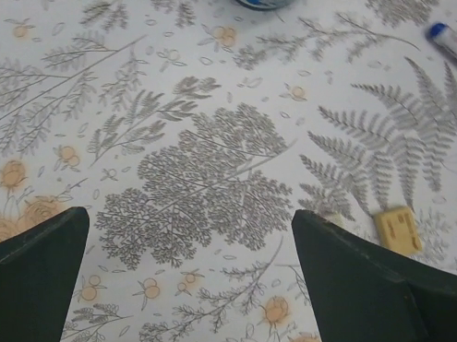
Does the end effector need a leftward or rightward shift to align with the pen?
right
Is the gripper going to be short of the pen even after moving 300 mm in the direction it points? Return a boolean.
false
